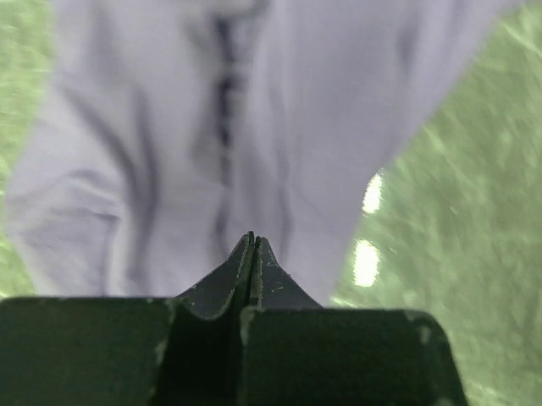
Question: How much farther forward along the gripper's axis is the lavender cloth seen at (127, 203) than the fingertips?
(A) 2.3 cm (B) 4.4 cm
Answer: (B)

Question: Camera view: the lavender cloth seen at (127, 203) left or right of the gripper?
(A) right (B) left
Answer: (B)

